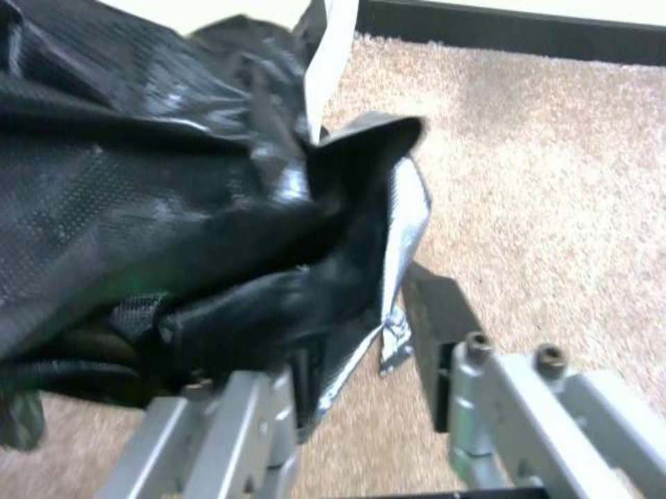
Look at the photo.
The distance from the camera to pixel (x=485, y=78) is 528 millimeters.
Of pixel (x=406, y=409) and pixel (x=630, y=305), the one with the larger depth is pixel (x=630, y=305).
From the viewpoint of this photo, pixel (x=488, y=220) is 433 millimeters away.
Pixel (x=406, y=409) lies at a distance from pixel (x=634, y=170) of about 446 millimeters.
